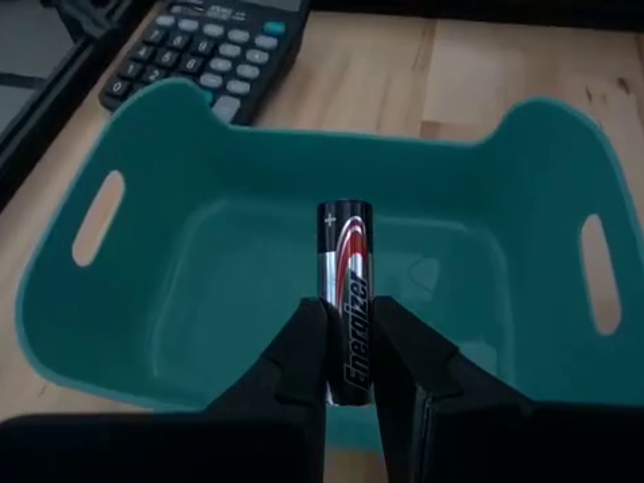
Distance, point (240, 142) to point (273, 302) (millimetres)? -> 84
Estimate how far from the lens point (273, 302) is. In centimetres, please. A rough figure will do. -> 22
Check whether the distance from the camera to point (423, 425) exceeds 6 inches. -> no
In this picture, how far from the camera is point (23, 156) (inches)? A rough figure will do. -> 11
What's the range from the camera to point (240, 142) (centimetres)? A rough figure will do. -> 22
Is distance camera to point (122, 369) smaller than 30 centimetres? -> yes
